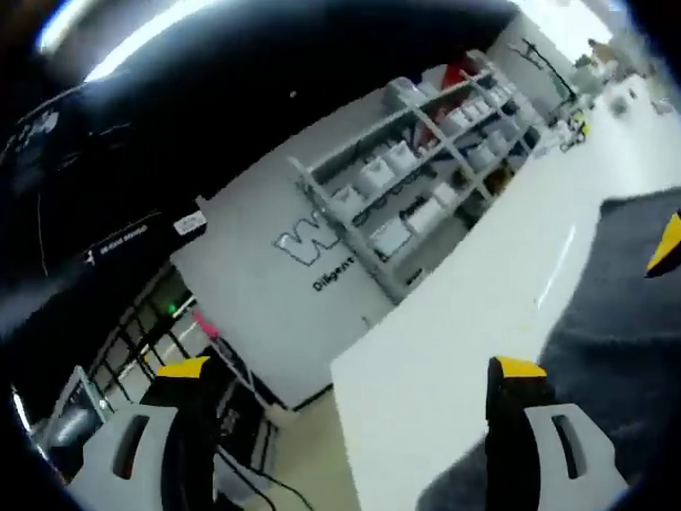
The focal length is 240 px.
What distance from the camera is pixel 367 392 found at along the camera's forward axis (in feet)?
1.755

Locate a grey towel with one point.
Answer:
(626, 325)

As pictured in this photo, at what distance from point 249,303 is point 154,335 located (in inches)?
84.39

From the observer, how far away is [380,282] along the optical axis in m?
2.571

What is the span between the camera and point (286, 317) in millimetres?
2350

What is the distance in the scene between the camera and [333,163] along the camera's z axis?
2.220 metres

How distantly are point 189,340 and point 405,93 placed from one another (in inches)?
173.56

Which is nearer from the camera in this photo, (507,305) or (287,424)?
(507,305)

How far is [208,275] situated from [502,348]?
2577 millimetres

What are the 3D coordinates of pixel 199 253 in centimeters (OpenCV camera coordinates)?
(-155.2, -2.2, 226.1)

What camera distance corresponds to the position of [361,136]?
6.887ft

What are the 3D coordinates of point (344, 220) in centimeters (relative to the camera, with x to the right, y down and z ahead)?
(3.7, -29.9, 199.8)

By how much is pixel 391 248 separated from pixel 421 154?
1.215 metres

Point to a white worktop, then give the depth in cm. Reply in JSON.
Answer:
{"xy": [455, 325], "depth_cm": 51.7}

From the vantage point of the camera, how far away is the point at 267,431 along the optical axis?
1.756m

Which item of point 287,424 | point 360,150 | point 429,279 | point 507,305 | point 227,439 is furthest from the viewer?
point 360,150

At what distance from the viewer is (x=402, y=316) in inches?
31.97

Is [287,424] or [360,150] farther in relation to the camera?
[360,150]

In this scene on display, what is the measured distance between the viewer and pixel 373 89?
2916 mm
